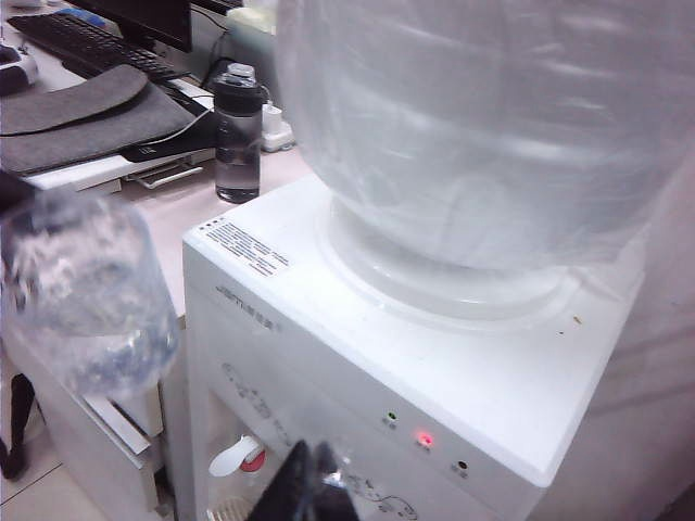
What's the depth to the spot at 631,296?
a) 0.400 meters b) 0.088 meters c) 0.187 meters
a

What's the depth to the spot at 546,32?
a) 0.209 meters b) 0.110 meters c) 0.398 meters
a

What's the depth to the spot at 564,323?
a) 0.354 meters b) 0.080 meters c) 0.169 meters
a

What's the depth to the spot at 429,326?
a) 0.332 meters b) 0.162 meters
a

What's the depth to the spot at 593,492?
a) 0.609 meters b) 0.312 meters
a

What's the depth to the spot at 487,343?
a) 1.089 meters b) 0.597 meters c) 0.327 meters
c

